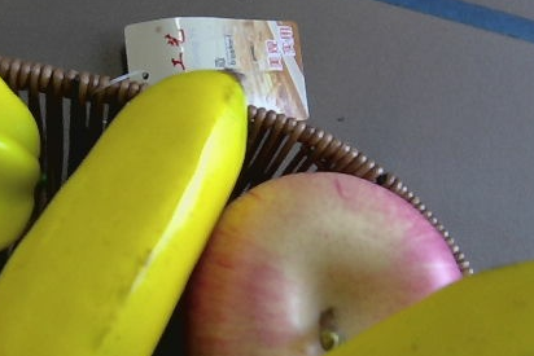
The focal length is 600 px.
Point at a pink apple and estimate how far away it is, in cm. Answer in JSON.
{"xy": [315, 254], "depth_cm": 15.0}
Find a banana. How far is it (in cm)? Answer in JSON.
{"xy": [56, 347], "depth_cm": 11.9}
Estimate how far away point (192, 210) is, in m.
0.138
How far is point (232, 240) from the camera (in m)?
0.152
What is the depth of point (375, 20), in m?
0.253
